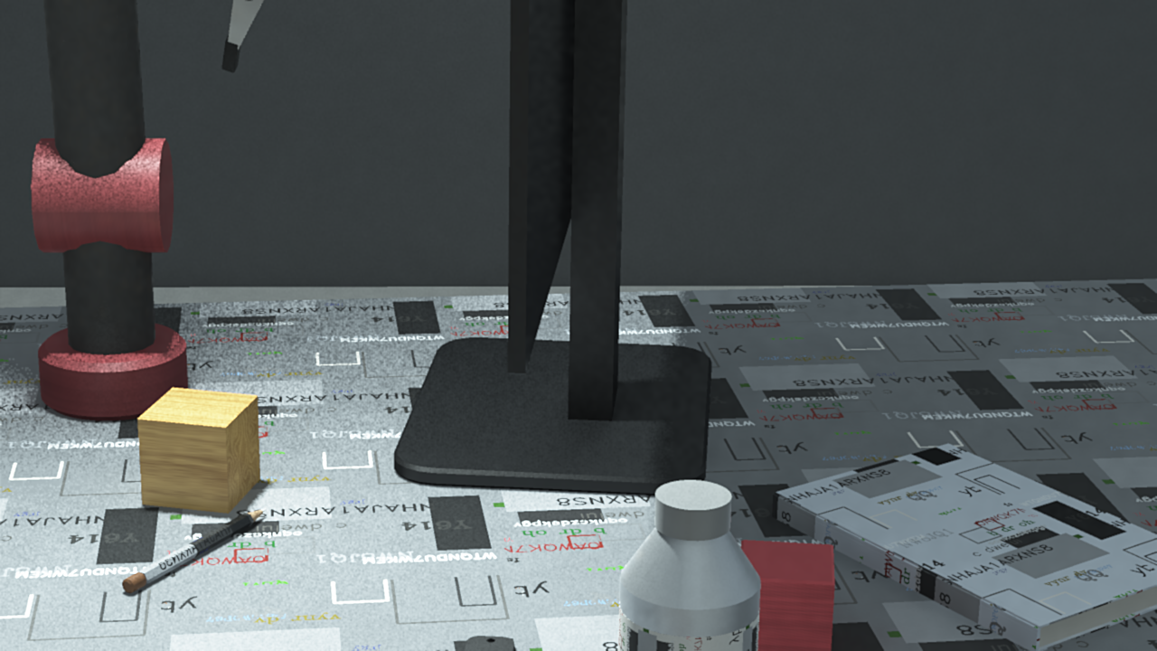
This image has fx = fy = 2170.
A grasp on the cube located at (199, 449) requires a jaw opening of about 6.4 centimetres.
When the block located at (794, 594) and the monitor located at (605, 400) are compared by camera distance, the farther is the monitor.
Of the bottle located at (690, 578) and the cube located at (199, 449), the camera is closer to the bottle.
